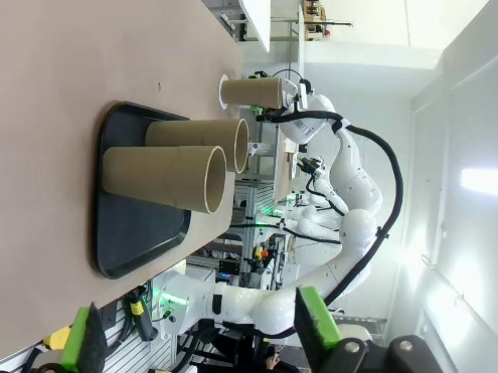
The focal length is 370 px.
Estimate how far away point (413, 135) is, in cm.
400.0
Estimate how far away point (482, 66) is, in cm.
261.7
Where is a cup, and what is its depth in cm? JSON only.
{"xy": [184, 177], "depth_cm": 42.7}
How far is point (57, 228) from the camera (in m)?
0.416
